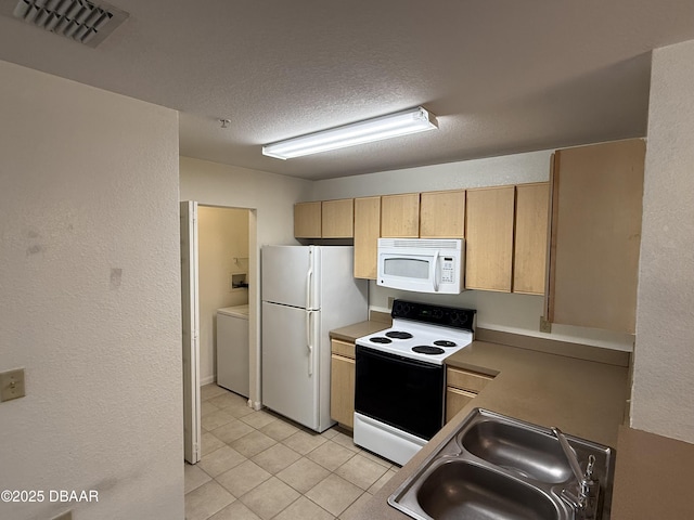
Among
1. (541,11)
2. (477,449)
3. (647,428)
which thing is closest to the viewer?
(541,11)

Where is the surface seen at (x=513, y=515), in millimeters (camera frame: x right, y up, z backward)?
(576, -883, -1216)

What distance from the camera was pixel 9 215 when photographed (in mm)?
1372

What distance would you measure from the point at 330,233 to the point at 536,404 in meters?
2.24

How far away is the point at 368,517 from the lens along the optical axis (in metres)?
1.04

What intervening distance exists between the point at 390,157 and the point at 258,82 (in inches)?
59.2

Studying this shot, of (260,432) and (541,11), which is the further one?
(260,432)

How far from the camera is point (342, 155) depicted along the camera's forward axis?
273 cm

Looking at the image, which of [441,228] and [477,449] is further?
[441,228]

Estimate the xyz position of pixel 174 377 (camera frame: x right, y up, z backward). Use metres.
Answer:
(-0.93, -0.63, -1.89)

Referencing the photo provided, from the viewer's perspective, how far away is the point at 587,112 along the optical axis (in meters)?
1.79

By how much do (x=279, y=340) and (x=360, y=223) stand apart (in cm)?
134

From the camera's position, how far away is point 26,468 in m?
1.44

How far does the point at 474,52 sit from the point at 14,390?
218 cm

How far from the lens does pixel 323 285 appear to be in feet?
10.2

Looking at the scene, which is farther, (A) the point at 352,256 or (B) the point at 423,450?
(A) the point at 352,256

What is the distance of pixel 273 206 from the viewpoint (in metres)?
3.57

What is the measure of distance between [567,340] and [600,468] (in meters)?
1.38

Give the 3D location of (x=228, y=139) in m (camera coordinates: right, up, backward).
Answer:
(-0.79, 0.80, -2.33)

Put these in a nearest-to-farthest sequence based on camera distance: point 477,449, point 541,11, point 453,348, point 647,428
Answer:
point 541,11 → point 647,428 → point 477,449 → point 453,348

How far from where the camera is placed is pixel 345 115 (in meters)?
1.88

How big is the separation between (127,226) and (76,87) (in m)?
0.62

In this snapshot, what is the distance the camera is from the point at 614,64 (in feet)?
4.24
